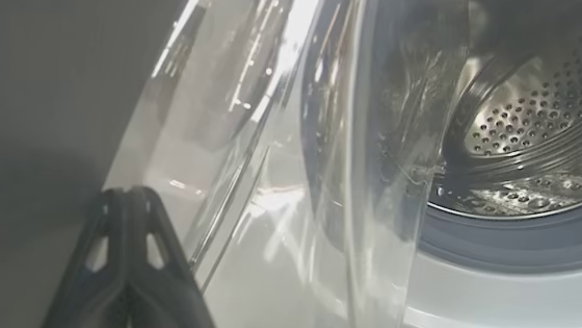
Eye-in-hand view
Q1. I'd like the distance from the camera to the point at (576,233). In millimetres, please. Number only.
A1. 525

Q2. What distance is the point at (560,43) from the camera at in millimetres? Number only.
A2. 467

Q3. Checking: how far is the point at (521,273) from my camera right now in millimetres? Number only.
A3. 536

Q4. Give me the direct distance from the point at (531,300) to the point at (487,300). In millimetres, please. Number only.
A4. 34

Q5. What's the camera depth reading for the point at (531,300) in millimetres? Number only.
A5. 541

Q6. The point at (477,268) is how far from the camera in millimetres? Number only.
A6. 541

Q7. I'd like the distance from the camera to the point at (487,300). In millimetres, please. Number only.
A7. 551

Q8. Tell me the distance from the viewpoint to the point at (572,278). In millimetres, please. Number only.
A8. 527

